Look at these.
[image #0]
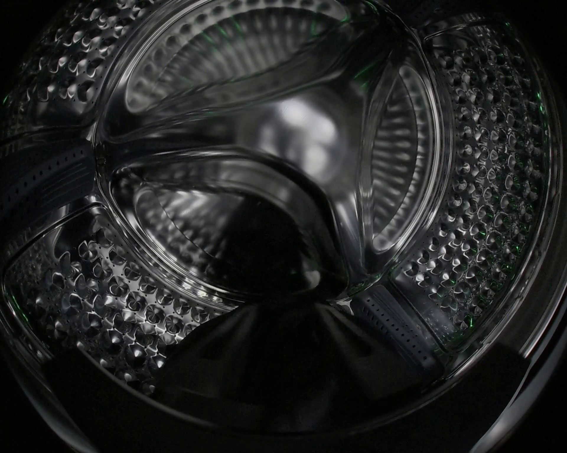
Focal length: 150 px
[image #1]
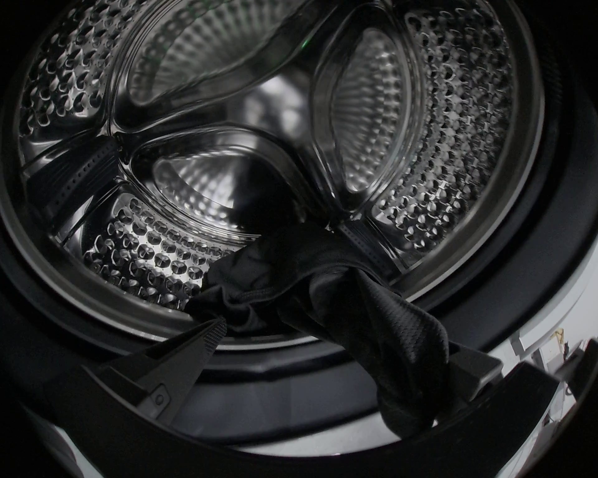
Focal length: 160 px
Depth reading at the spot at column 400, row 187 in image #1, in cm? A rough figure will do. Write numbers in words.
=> Twenty-eight centimetres
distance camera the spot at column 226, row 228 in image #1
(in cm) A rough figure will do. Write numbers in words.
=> Thirty centimetres
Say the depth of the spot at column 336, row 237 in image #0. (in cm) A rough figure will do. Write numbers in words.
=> Seventeen centimetres
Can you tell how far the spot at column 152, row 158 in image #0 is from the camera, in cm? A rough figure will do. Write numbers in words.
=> Twelve centimetres
